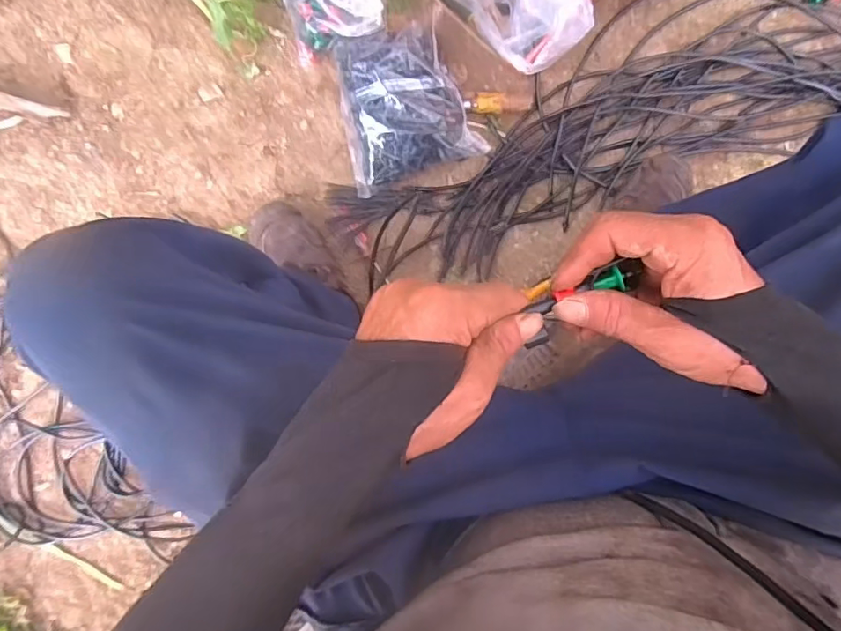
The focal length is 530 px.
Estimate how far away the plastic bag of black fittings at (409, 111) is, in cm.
72.8
